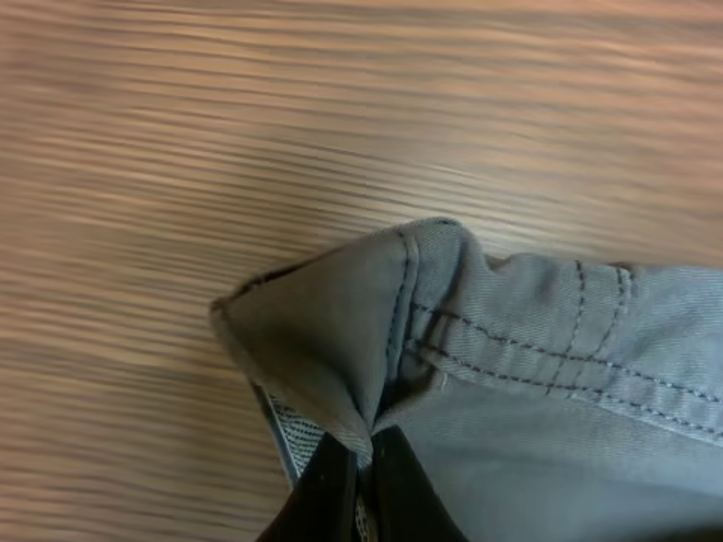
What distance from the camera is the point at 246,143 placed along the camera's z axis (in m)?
0.166

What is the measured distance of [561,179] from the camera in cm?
17.0

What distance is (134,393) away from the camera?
159mm

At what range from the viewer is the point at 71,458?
0.514 feet

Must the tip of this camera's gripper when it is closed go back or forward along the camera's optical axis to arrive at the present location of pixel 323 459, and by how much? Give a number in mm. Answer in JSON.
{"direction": "back", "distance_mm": 21}

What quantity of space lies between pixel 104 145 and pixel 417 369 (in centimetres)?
12.8

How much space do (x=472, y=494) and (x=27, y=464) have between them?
142 millimetres

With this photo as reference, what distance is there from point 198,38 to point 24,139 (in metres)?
0.067

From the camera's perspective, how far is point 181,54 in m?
0.168

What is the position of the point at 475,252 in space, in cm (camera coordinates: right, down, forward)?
(3.8, -0.6, 16.1)

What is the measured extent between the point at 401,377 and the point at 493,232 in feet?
0.191

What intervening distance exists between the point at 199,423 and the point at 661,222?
0.567 ft

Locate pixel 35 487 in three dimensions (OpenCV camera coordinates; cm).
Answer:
(-10.4, 6.9, 15.5)

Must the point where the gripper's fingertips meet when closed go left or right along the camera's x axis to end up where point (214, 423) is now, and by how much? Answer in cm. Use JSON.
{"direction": "left", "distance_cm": 4.8}

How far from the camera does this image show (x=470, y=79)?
171 mm

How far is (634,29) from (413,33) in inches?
3.20

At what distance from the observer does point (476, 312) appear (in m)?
0.156

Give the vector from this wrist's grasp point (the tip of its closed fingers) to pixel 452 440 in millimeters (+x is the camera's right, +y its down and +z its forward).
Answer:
(29, 19, 58)

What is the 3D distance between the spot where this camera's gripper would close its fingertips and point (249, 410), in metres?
0.076

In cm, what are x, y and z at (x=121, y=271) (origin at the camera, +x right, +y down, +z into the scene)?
(-7.9, 0.0, 16.2)

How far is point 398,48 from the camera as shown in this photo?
171 mm

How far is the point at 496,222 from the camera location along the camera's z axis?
0.168 metres
